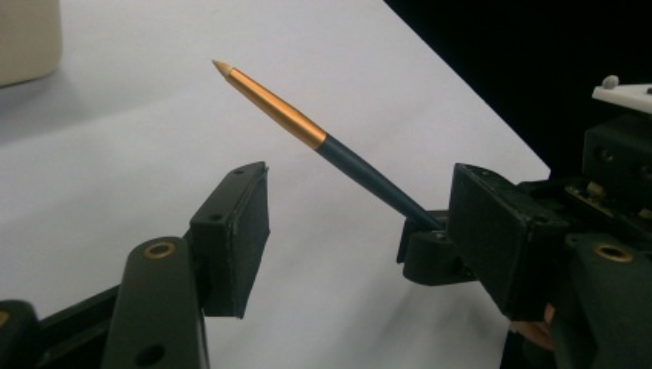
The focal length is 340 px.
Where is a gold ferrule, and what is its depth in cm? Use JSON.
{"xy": [286, 116], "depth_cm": 10.4}
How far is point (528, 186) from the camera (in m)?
0.185
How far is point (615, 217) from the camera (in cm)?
15.0
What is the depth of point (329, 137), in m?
0.111
